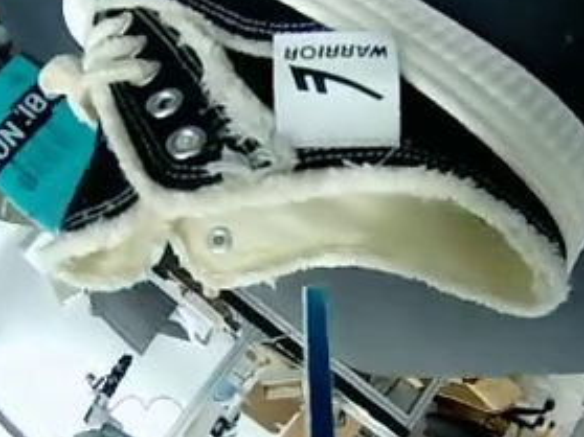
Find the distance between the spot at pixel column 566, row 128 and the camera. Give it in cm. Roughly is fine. 12 cm.
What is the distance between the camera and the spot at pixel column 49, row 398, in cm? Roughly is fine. 290 cm.
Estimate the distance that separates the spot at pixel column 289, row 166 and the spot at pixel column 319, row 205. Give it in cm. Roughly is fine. 7 cm.
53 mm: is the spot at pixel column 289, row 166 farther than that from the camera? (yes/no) Yes.
